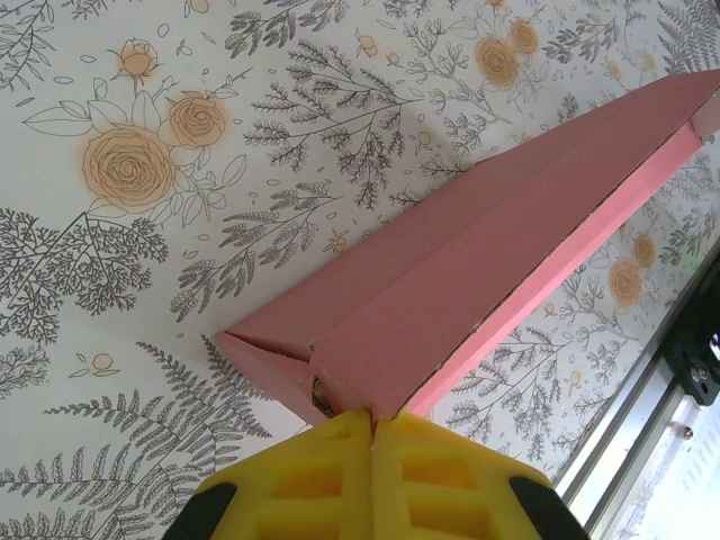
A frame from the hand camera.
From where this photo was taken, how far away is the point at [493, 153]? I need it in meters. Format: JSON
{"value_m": 0.307}
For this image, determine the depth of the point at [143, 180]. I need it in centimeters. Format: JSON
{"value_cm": 20.9}
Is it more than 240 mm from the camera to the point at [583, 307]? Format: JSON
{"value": true}
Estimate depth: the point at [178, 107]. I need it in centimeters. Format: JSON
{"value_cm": 22.0}
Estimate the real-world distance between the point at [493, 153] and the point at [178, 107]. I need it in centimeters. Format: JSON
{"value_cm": 20.4}
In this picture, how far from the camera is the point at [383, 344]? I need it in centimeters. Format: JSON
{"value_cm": 10.6}
